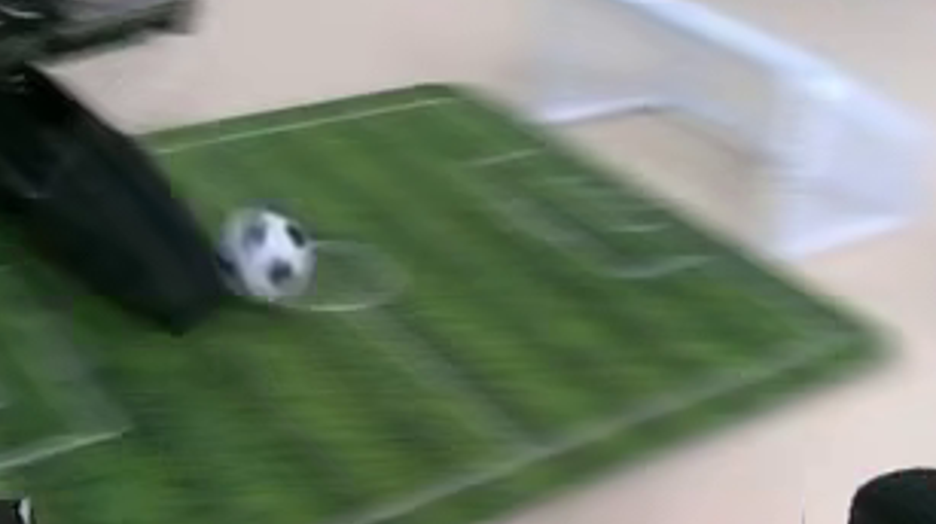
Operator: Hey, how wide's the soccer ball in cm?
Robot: approximately 2.3 centimeters
